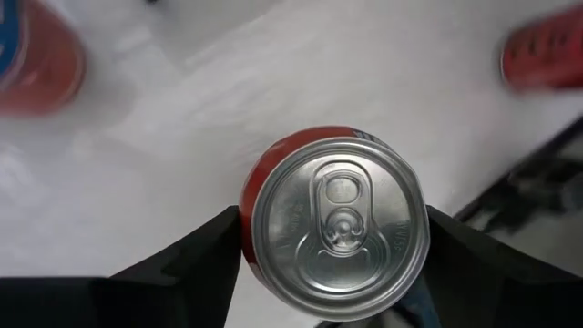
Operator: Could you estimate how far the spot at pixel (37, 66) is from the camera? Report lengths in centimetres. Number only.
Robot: 12.4
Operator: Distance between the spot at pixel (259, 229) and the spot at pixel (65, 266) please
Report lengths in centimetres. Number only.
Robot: 16.1
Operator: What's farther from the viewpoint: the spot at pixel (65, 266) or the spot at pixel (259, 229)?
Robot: spot at pixel (65, 266)
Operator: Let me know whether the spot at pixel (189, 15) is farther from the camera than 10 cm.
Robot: Yes
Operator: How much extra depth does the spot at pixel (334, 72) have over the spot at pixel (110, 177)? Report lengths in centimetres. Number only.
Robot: 3.2
